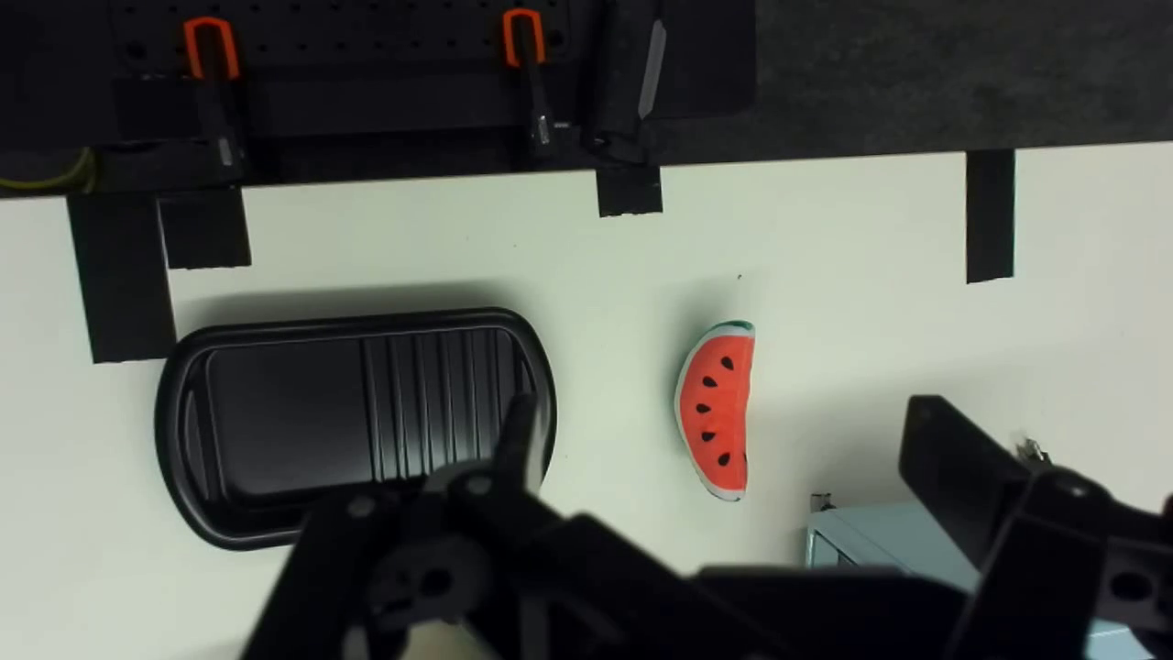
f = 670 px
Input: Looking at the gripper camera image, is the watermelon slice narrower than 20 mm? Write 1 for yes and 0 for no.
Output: 0
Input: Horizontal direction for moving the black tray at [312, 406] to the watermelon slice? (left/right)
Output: right
